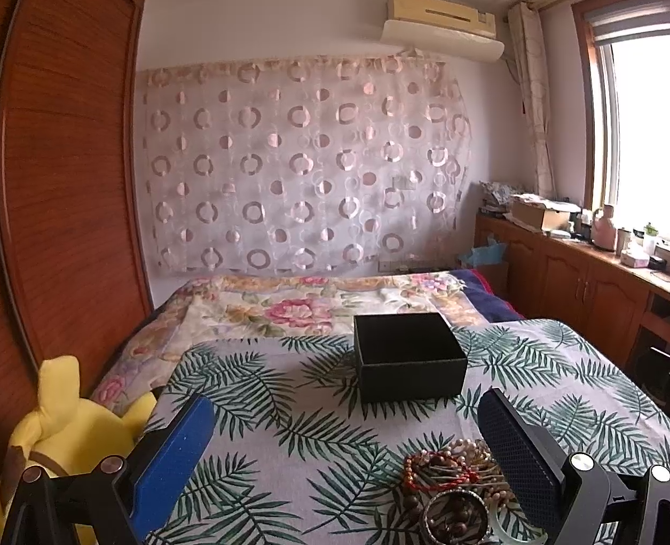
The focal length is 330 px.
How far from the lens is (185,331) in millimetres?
1015

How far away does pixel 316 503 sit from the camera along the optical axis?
9.32 inches

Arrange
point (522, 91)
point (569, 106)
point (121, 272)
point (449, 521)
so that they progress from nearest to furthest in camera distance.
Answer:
point (449, 521)
point (121, 272)
point (569, 106)
point (522, 91)

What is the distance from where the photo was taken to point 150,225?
203.5cm

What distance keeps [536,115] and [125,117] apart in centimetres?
233.4

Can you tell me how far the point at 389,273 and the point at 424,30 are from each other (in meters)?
1.737

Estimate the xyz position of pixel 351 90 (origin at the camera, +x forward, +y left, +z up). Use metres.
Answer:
(1.937, -0.095, 1.211)

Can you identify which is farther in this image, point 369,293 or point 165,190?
point 165,190

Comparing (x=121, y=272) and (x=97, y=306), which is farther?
(x=121, y=272)

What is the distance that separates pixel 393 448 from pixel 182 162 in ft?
7.153

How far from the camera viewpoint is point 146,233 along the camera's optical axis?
2.047m

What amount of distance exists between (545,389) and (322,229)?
193.0 centimetres

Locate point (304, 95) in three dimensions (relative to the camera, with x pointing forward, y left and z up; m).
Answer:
(1.921, 0.205, 1.155)

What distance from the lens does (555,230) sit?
1.573m

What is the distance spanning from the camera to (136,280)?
3.866ft

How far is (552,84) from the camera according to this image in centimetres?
164.4

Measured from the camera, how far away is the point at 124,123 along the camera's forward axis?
0.995 m

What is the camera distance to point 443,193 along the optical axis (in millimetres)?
2181

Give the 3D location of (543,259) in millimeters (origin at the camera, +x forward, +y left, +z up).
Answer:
(1567, -1158, 96)

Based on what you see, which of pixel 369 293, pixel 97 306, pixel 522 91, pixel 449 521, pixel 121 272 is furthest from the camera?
pixel 522 91

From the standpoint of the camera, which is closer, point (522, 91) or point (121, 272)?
point (121, 272)

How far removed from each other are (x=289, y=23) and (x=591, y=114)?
6.660ft

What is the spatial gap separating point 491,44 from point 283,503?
257.2cm
